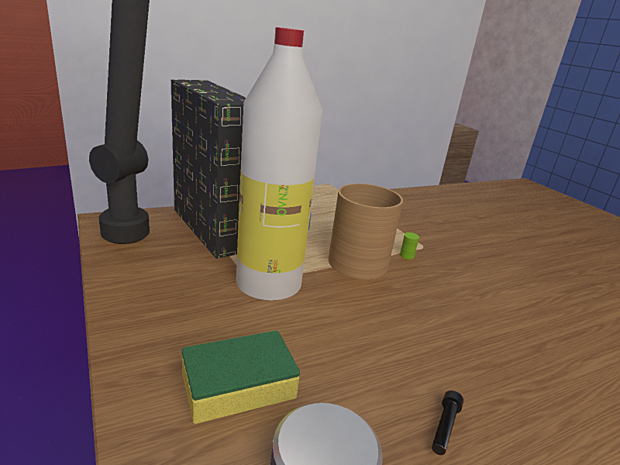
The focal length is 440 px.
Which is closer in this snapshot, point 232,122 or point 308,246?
point 232,122

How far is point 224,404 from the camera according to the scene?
0.380 m

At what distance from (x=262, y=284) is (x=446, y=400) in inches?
9.67

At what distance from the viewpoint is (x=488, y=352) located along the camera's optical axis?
51.0cm

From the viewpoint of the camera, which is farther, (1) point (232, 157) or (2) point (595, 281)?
(2) point (595, 281)

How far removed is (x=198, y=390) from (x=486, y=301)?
0.416 m

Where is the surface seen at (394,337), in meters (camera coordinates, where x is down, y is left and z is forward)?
(0.123, -0.100, 0.515)

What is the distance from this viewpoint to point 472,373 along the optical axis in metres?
0.475

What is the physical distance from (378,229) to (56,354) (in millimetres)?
1374

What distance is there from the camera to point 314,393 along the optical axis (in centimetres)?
42.5

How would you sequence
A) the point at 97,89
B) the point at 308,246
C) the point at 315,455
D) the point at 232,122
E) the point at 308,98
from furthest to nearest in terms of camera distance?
the point at 97,89, the point at 308,246, the point at 232,122, the point at 308,98, the point at 315,455

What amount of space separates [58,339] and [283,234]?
1.396m

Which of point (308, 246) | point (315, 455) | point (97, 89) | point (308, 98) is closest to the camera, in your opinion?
point (315, 455)

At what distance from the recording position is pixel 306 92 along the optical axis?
18.15 inches

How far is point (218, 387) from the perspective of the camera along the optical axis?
1.225ft

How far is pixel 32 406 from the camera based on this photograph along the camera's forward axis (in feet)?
4.241

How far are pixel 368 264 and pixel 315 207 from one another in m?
0.256

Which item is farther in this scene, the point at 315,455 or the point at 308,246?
the point at 308,246

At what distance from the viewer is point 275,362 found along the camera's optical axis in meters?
0.408

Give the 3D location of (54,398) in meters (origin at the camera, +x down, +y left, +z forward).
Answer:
(0.503, 0.773, 1.326)

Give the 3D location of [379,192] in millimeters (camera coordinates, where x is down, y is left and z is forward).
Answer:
(-60, -104, 654)

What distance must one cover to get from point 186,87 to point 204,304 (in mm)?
306

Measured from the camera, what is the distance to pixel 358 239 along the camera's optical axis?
1.958 ft
